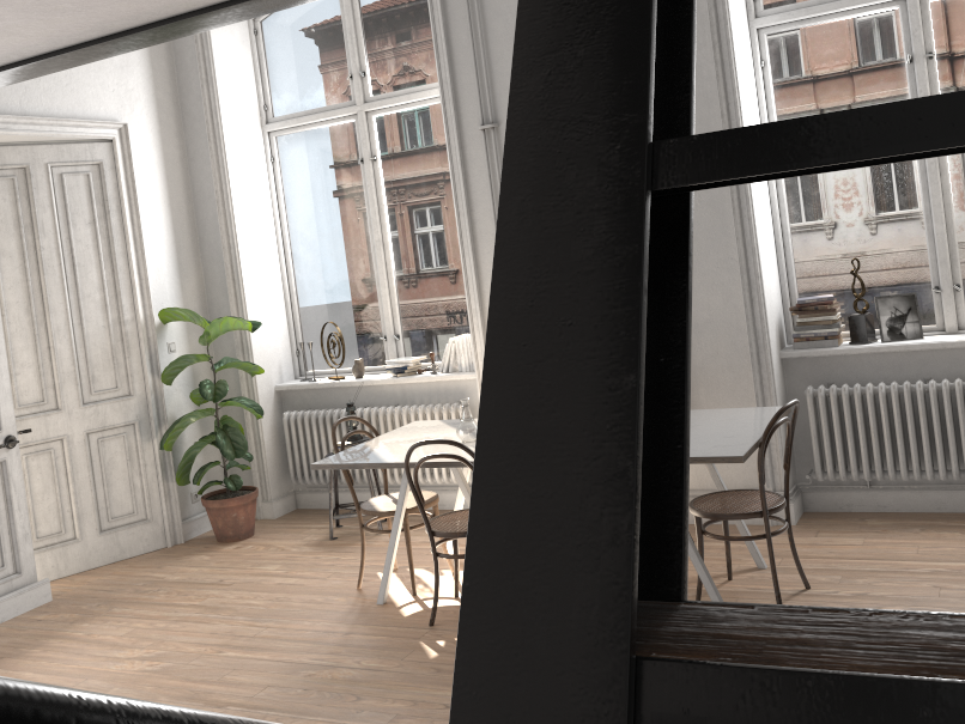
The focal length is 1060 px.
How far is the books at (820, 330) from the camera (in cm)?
615.6
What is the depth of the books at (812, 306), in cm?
615.5
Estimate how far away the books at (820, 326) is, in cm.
615.7
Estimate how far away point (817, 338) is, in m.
6.136
